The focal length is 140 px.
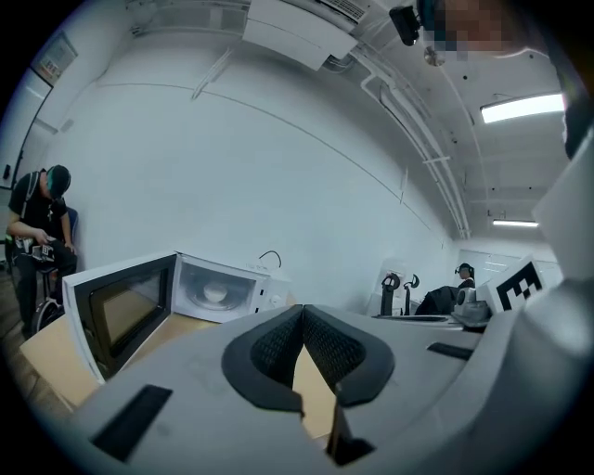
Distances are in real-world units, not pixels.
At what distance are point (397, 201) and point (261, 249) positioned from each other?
1772mm

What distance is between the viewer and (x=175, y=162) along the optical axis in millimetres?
722

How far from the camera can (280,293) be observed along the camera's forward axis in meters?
0.471

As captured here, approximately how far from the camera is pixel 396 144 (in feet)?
5.289

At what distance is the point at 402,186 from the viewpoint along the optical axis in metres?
1.622

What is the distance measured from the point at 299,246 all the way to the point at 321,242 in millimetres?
207

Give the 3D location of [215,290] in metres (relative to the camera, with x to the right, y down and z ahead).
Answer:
(-0.332, 0.217, 0.492)

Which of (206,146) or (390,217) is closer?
(206,146)

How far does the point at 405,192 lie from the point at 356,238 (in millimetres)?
1160

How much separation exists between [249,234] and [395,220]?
173.0 centimetres

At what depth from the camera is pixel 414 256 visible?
6.128ft

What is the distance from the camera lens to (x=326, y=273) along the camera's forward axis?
4.032 ft

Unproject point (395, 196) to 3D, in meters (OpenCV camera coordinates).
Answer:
(1.257, -0.527, 1.571)

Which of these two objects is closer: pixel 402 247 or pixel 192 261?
pixel 192 261

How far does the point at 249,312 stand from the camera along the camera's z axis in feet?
1.504

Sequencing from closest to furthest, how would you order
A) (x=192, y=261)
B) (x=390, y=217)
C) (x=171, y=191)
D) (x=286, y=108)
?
(x=192, y=261) < (x=171, y=191) < (x=286, y=108) < (x=390, y=217)

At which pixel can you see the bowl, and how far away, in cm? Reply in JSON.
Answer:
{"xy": [215, 292], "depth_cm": 48.4}

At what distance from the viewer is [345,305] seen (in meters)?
1.345
